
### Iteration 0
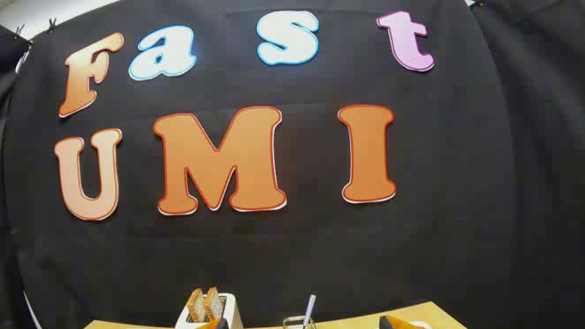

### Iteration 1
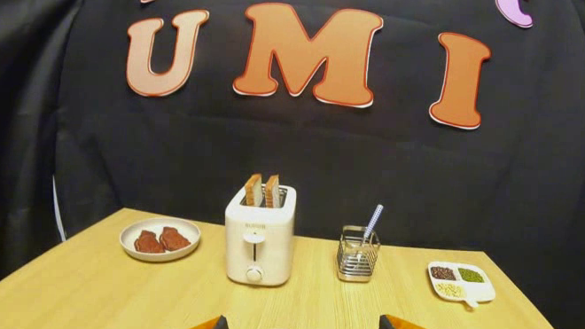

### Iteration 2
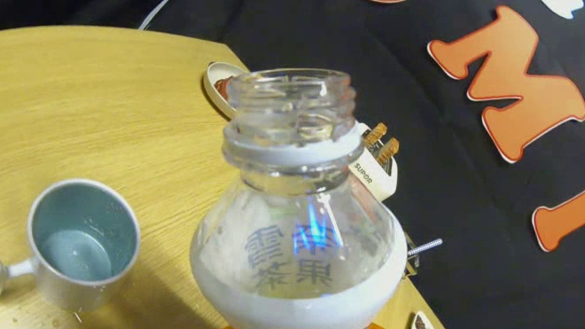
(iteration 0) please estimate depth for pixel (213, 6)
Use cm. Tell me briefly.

I'd estimate 83.9 cm.

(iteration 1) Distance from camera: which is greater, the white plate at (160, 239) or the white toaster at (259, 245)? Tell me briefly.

The white plate is deeper.


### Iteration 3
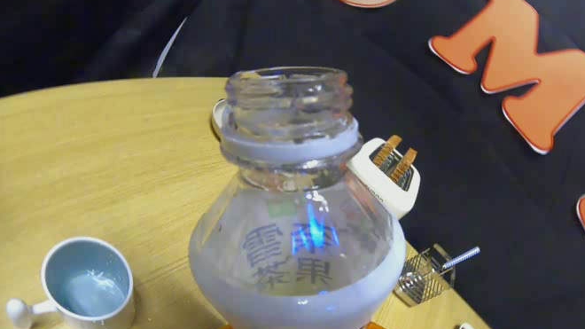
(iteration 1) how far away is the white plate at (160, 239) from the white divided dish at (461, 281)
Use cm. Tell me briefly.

~66.3 cm


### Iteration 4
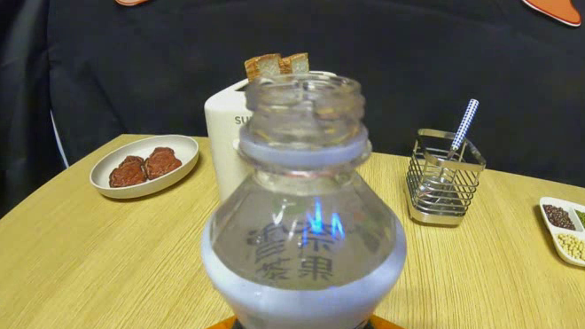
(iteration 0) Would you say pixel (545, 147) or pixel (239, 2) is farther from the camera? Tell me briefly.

The farther one is pixel (239, 2).

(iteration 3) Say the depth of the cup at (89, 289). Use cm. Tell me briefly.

Close to 19.5 cm.

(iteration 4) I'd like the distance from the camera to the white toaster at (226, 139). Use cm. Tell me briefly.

Looks like 24.7 cm.

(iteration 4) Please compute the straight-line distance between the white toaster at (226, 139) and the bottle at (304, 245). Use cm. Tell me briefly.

About 19.6 cm.

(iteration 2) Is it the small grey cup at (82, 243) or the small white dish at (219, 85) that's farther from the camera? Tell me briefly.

Farther: the small white dish

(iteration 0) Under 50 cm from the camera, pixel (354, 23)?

no

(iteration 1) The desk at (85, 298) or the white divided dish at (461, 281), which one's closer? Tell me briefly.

The desk, I think.

